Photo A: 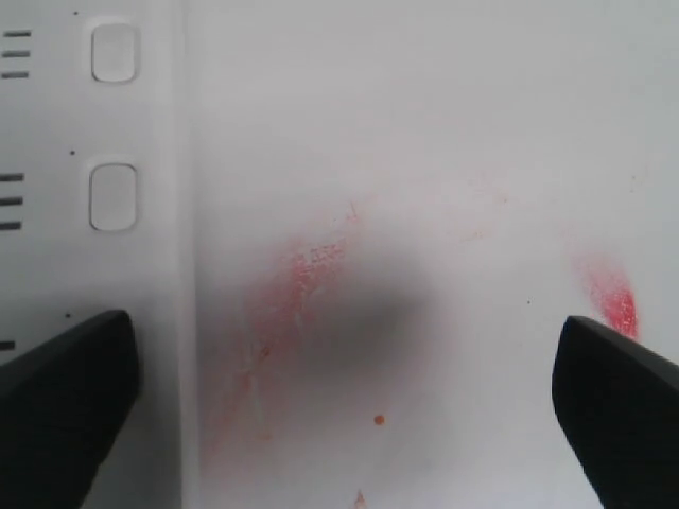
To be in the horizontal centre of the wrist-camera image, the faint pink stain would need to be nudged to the left.
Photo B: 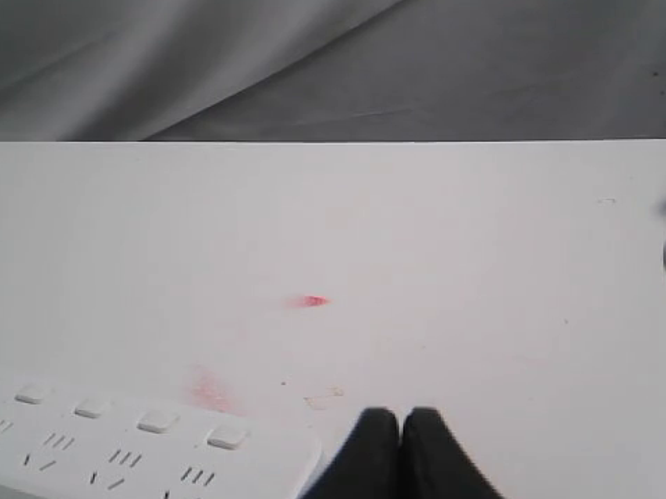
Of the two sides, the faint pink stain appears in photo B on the left.
